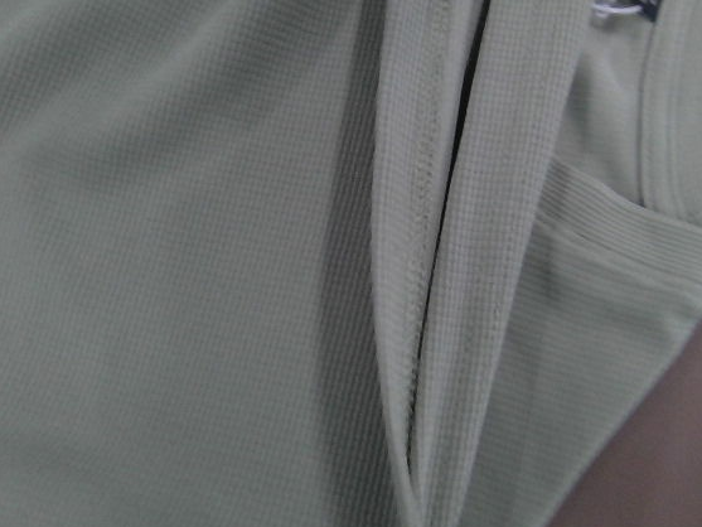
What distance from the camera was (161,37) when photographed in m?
0.195

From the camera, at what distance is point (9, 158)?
0.614 ft

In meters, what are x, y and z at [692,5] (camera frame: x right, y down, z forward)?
(0.117, -0.088, 0.196)

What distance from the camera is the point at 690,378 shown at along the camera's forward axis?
0.189 meters

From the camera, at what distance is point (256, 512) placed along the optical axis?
0.571ft

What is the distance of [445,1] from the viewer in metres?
0.177

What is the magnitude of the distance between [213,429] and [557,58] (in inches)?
6.03

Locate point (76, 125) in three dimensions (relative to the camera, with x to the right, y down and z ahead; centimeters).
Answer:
(-8.8, -4.4, 18.9)

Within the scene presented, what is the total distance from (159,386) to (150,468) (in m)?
0.024

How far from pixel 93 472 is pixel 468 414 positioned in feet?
0.376

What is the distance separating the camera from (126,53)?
19.3 centimetres

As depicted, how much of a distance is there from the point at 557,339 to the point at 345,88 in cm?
10.8

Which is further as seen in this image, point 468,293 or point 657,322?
point 657,322

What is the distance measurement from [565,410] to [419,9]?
0.434ft

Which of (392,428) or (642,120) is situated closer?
(392,428)

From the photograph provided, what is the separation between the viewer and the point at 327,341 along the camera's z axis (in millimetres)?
184

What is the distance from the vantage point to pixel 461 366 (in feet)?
0.523

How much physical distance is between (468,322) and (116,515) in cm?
12.0

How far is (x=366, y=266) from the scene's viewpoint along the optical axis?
187 millimetres

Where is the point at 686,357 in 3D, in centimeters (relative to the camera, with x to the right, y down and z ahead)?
(11.0, 3.1, 18.9)
